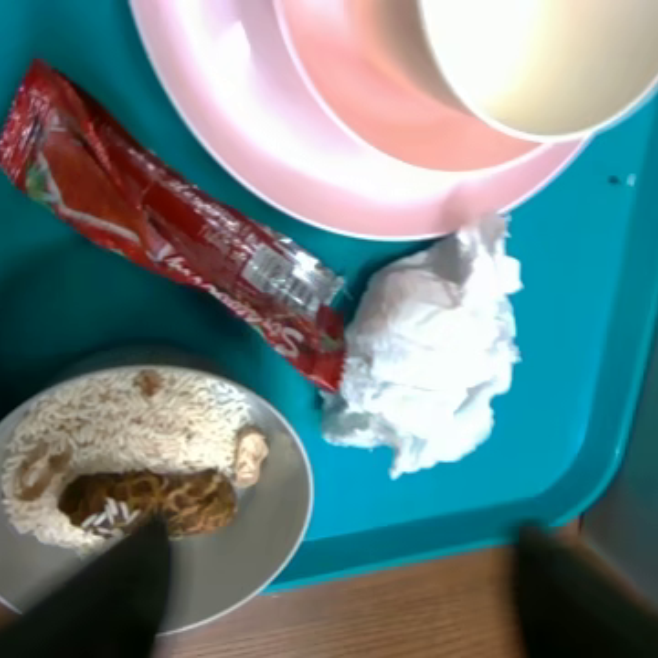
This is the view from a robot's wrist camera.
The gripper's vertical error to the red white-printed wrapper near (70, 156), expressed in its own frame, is 0.039 m up.
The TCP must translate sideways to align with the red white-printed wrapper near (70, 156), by 0.087 m to the left.
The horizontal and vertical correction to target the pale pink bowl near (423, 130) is 0.025 m to the right and 0.047 m up.
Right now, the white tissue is 0.124 m from the gripper tips.
